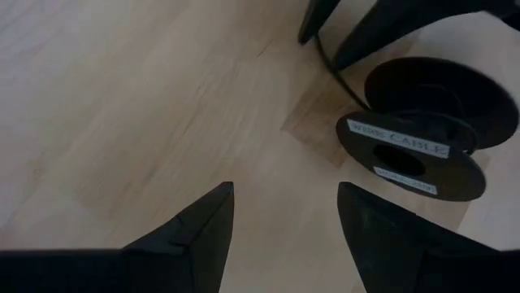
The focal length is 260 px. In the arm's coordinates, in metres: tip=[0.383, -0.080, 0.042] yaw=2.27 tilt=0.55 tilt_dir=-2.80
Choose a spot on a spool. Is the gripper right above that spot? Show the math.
Spool: pixel (465, 114)
Where the gripper would land: (264, 194)
Offset right in the image ≈ 0.072 m
Offset up in the image ≈ 0.033 m
Image right, in the arm's axes = (cos(yaw), sin(yaw)) = (cos(2.27), sin(2.27)) = (-0.644, 0.765)
Image up, in the arm's axes = (-sin(yaw), cos(yaw)) = (-0.765, -0.644)
Move = offset right × image right + offset up × image up = 0.072 × (-0.644, 0.765) + 0.033 × (-0.765, -0.644) = (-0.072, 0.034) m
Goal = tip + move = (0.383, -0.080) + (-0.072, 0.034) = (0.311, -0.046) m
Distance to move = √((-0.072)² + 0.034²) = 0.080 m
Lined up (within 0.02 m)? 0.080 ≥ 0.02, so no
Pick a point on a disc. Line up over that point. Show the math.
Disc: pixel (414, 84)
Where the gripper would land: (264, 194)
Offset right in the image ≈ 0.056 m
Offset up in the image ≈ 0.048 m
Image right, in the arm's axes = (cos(yaw), sin(yaw)) = (cos(2.27), sin(2.27)) = (-0.644, 0.765)
Image up, in the arm's axes = (-sin(yaw), cos(yaw)) = (-0.765, -0.644)
Move = offset right × image right + offset up × image up = 0.056 × (-0.644, 0.765) + 0.048 × (-0.765, -0.644) = (-0.073, 0.012) m
Goal = tip + move = (0.383, -0.080) + (-0.073, 0.012) = (0.310, -0.068) m
Distance to move = √((-0.073)² + 0.012²) = 0.074 m
Lined up before moving (within 0.02 m)? 0.074 ≥ 0.02, so no
